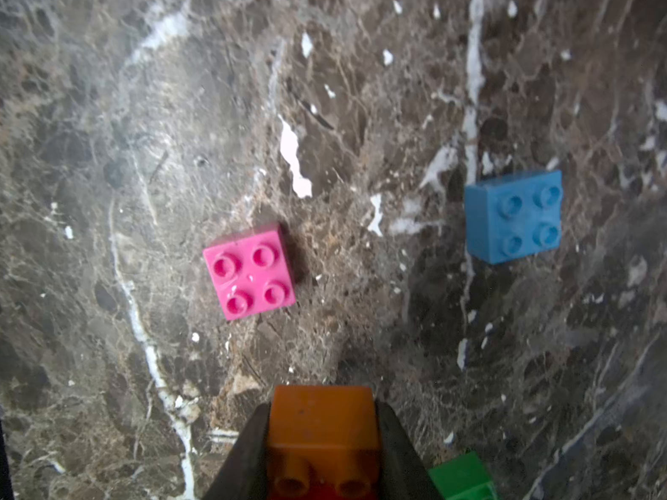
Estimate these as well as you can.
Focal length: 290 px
[request] The blue brick near (513, 217): nearer than 20 cm to the end effector's fingertips? Reply YES or NO.
[reply] YES
[request] What's the left-right separation from the fingertips to the pink brick near (249, 271)? (in cm)
[reply] 2.9 cm left
[request] I need to center on the green brick near (465, 478). Shift left or right?
[reply] right
[request] Tell me the gap between the fingertips and the orange lego brick near (323, 423). (in cm)
[reply] 1.7 cm
